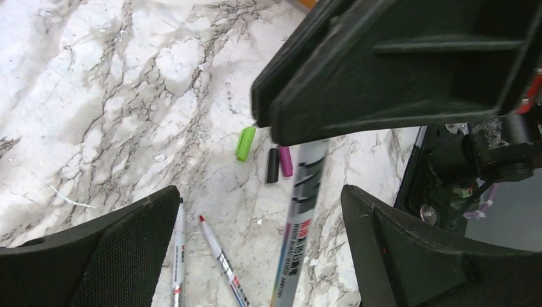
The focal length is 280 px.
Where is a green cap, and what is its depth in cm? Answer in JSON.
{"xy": [249, 131], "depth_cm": 31.6}
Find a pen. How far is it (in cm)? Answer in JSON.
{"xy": [219, 254], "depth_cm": 26.5}
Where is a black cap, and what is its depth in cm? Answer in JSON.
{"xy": [273, 159], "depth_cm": 32.1}
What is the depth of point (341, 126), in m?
0.084
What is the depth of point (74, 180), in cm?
24.5
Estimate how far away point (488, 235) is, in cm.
42.9
